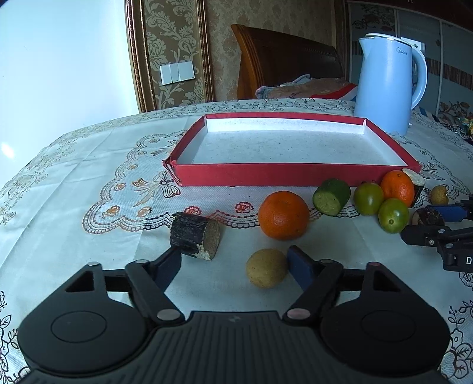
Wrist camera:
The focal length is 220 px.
1. The orange at [283, 214]: how wide in inches? Format: JSON
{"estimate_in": 1.7}
2. farther from camera: the pale blue kettle or the green chunk? Format: JSON
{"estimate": "pale blue kettle"}
